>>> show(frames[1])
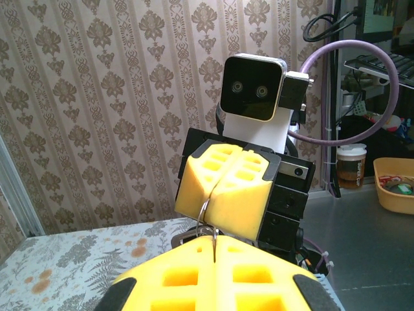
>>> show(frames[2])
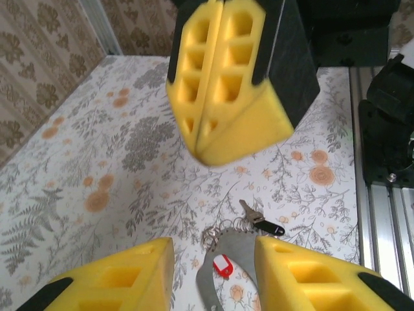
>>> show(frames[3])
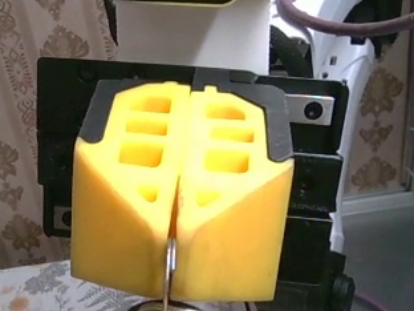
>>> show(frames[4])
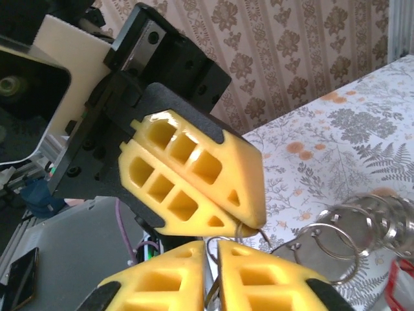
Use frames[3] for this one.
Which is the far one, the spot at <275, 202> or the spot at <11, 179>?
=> The spot at <11, 179>
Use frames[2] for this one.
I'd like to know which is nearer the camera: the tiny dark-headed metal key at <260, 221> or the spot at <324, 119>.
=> The tiny dark-headed metal key at <260, 221>
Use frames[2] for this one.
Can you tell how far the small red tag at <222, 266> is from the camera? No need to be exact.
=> 35 cm
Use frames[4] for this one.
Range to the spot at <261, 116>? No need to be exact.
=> 78 cm
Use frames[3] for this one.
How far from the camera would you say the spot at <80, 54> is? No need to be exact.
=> 71 cm
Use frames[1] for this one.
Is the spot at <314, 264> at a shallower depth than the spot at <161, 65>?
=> Yes
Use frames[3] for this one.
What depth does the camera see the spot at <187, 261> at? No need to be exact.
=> 10 cm
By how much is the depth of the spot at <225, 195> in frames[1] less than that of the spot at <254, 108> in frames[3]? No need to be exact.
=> 2 cm
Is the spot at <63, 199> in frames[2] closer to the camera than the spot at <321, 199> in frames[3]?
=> No
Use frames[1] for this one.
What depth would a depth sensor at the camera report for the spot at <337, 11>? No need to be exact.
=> 63 cm
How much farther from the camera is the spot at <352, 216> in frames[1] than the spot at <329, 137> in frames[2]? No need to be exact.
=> 23 cm
